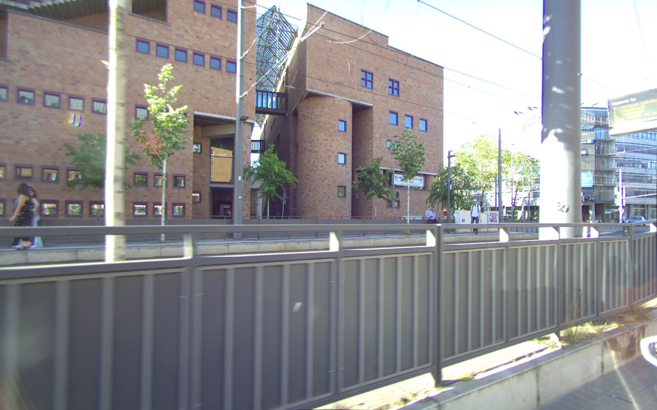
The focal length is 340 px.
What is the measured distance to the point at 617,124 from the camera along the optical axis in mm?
7443

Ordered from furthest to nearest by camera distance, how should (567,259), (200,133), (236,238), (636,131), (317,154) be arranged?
(317,154) > (200,133) > (236,238) > (636,131) > (567,259)

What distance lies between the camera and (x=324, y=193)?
34275 millimetres

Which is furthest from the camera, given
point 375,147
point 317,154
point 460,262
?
point 375,147

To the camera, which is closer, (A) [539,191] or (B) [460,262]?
(A) [539,191]

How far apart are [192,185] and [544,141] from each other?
2817 centimetres

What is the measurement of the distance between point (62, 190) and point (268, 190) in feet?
41.4

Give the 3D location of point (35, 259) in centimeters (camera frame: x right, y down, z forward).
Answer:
(-752, 128, 856)

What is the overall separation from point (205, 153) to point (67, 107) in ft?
31.4

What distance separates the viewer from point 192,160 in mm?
28011

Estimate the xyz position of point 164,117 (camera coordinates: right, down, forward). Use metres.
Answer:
(-5.44, -2.83, 10.98)

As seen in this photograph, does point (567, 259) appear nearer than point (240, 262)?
Yes

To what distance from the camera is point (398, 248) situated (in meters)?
12.6

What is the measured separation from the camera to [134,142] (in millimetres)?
22815

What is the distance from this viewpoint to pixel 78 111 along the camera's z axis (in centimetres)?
2126

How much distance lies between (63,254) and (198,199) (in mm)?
19920

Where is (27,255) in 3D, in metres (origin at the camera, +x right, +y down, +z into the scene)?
(-7.63, 1.17, 8.48)

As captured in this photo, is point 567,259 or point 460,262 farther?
point 460,262

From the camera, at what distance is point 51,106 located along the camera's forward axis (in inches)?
812

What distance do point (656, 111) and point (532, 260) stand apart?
22.7 ft

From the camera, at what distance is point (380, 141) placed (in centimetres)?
3811

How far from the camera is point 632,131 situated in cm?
727

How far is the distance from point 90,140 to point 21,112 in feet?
16.2
